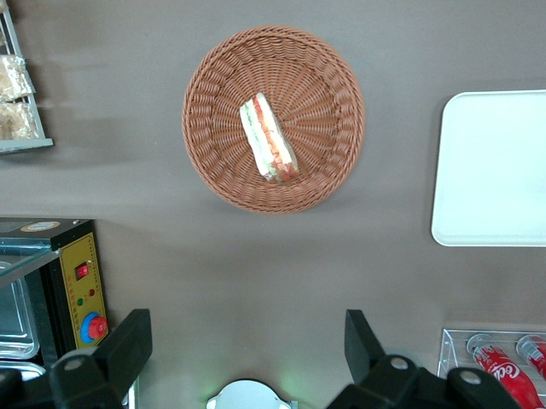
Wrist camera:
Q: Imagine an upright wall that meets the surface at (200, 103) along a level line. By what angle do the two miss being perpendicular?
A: Approximately 59 deg
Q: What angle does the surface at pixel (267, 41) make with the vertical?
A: Approximately 32 deg
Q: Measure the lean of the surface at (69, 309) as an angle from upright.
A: Approximately 7 deg
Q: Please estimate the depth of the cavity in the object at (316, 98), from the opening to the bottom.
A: Approximately 5 centimeters
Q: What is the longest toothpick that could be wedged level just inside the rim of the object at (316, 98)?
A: Approximately 28 centimeters
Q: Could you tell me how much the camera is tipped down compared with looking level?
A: Approximately 75 deg
